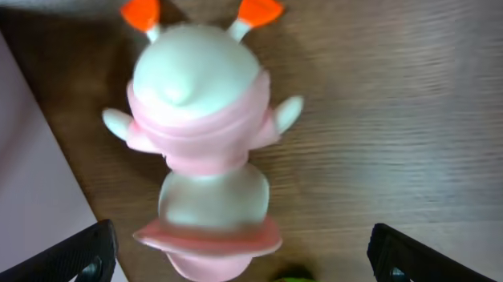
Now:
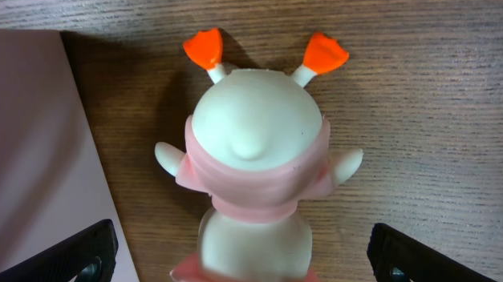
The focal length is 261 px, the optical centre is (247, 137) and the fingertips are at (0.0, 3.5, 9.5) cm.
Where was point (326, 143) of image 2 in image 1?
[266, 91]
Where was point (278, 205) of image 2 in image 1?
[225, 153]
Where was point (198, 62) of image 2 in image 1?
[136, 24]
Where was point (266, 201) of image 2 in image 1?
[212, 149]
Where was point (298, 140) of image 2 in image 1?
[232, 86]
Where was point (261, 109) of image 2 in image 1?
[192, 58]
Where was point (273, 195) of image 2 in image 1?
[216, 142]
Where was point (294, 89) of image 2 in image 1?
[226, 40]
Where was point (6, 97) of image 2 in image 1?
out of view
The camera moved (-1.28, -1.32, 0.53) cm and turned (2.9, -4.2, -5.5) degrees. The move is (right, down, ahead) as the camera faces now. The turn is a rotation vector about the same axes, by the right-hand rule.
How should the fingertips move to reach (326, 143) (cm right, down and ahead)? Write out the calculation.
In image 1: (266, 91)
Lens distortion: small
Without the rotation = (266, 91) rotated by (-2.9, 4.2, 5.5) degrees = (289, 107)
Disparity in x = 289 - 326 = -37 px
Pixels from centre = 289 - 247 = 42 px
Depth = (focal length × move right - pixels from centre × move ahead) / disparity = (261 × (-1.28) - 42 × 0.53) / (-37) = (-334.08 - 22.26) / (-37) = -356.34 / (-37) = 9.6 cm
Right of the camera = (x - centre x) × depth / focal length = (326 - 247) × 9.6 / 261 = 2.9 cm
Down from the camera = (y - centre y) × depth / focal length = (143 - 137) × 9.6 / 261 = 0.2 cm
Offset = (right, down, depth) - fingertips = (2.9, 0.2, 9.6) - (0.0, 3.5, 9.5) = (2.9, -3.3, 0.1) cm
Between the fingers? no
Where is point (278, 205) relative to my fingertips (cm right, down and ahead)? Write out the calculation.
In image 1: (225, 153)
Lens distortion: small
Without the rotation = (225, 153) rotated by (-2.9, 4.2, 5.5) degrees = (242, 165)
Disparity in y = 165 - 205 = -40 px
Pixels from centre = 165 - 137 = 28 px
Depth = (focal length × move down - pixels from centre × move ahead) / disparity = (261 × (-1.32) - 28 × 0.53) / (-40) = (-344.52 - 14.84) / (-40) = -359.36 / (-40) = 9.0 cm
Right of the camera = (x - centre x) × depth / focal length = (278 - 247) × 9.0 / 261 = 1.1 cm
Down from the camera = (y - centre y) × depth / focal length = (205 - 137) × 9.0 / 261 = 2.3 cm
Offset = (right, down, depth) - fingertips = (1.1, 2.3, 9.0) - (0.0, 3.5, 9.5) = (1.1, -1.2, -0.5) cm
Between the fingers? maybe
